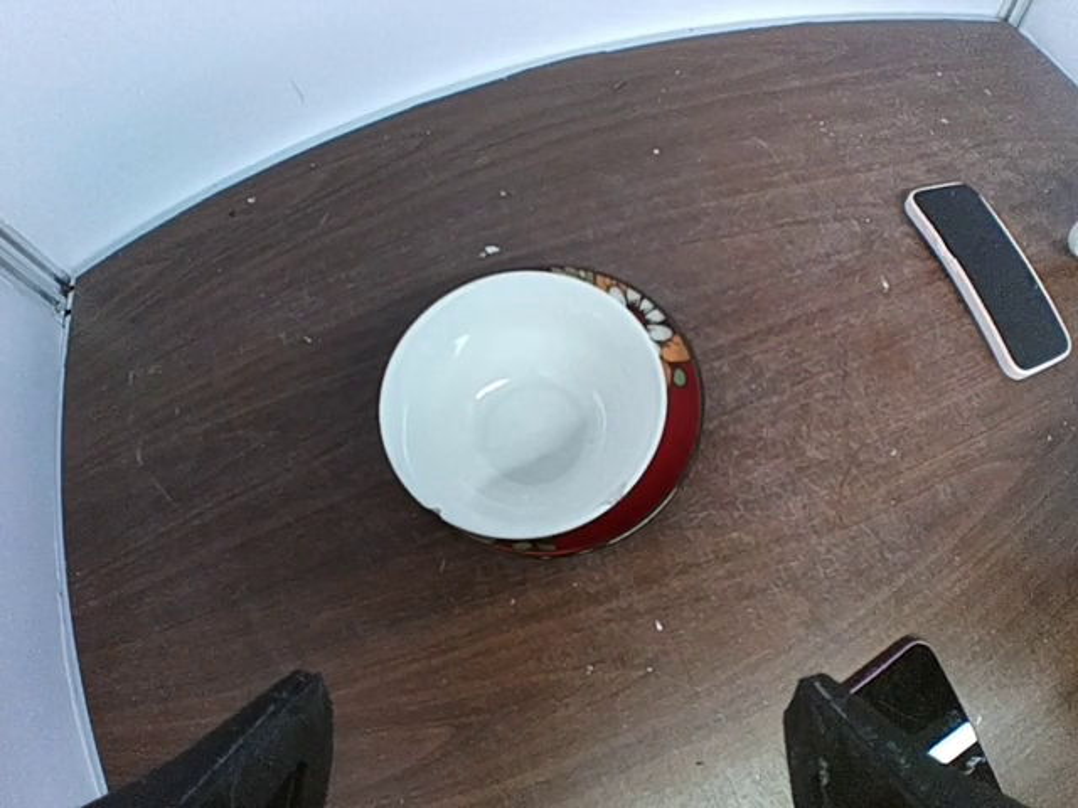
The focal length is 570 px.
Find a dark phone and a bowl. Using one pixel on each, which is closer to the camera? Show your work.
Dark phone: pixel (903, 682), depth ≈ 22.9 cm
Bowl: pixel (522, 404), depth ≈ 27.2 cm
Depths: 22.9 < 27.2
Closer to the camera: dark phone
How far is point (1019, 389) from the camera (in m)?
0.281
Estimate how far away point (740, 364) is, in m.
0.301
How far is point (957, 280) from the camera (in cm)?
30.3
